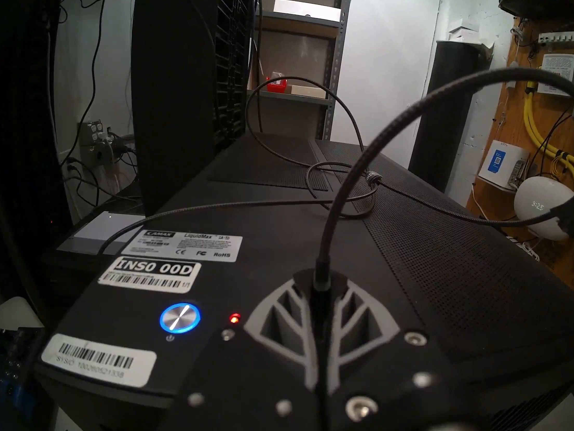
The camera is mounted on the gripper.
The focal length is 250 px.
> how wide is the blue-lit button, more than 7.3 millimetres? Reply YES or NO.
YES
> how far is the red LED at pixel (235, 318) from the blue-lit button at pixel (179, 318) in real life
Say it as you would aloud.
Twenty-five millimetres
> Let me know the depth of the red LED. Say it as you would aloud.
One hundred twelve millimetres
